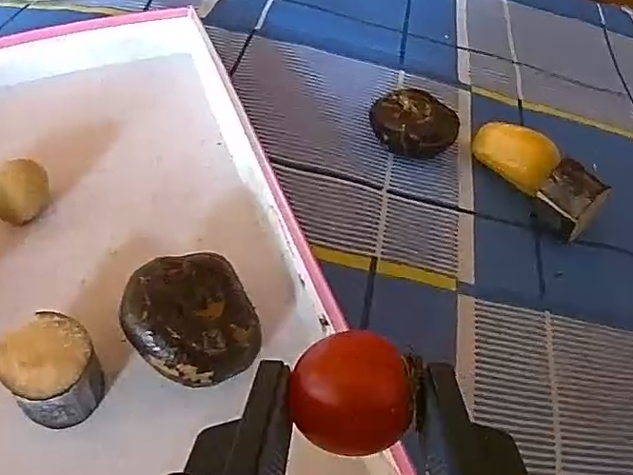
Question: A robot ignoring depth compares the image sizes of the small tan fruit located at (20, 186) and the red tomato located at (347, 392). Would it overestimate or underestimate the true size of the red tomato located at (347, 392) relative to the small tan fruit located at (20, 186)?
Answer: overestimate

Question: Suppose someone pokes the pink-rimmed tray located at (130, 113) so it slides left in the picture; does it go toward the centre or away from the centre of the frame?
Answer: away from the centre

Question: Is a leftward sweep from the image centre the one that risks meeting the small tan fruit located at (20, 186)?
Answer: yes

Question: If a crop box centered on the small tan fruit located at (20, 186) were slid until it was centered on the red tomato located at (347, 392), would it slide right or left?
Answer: right

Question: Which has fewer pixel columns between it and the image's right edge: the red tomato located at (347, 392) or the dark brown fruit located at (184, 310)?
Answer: the red tomato

